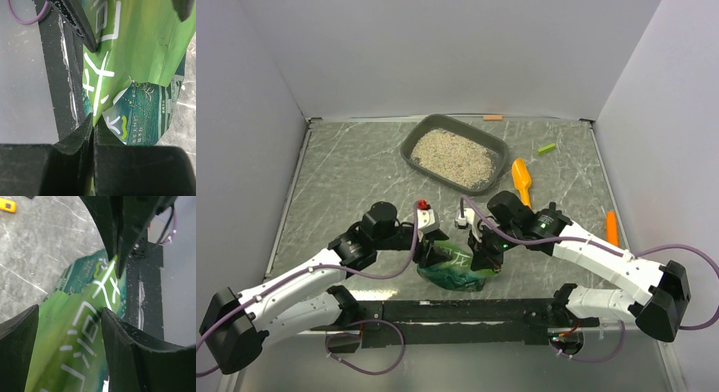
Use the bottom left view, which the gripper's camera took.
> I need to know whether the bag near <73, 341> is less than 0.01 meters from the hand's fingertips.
no
